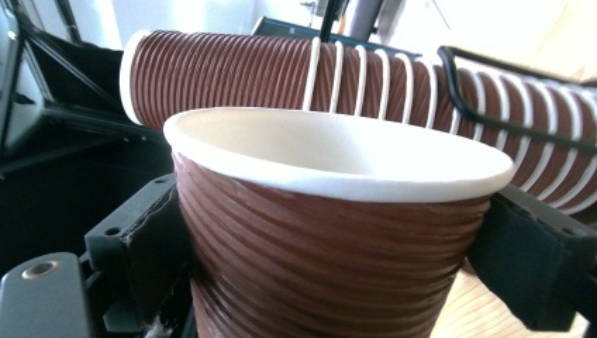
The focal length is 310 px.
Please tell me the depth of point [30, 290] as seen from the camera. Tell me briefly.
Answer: Point [30, 290] lies at roughly 5.4 centimetres from the camera.
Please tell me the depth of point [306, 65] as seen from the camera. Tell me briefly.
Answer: Point [306, 65] lies at roughly 16.7 centimetres from the camera.
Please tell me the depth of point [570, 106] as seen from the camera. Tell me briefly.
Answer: Point [570, 106] lies at roughly 17.7 centimetres from the camera.
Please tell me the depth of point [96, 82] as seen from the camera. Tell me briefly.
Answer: Point [96, 82] lies at roughly 139.6 centimetres from the camera.
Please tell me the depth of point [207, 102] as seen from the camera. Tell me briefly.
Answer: Point [207, 102] lies at roughly 17.3 centimetres from the camera.
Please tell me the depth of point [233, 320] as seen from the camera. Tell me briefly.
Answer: Point [233, 320] lies at roughly 6.9 centimetres from the camera.
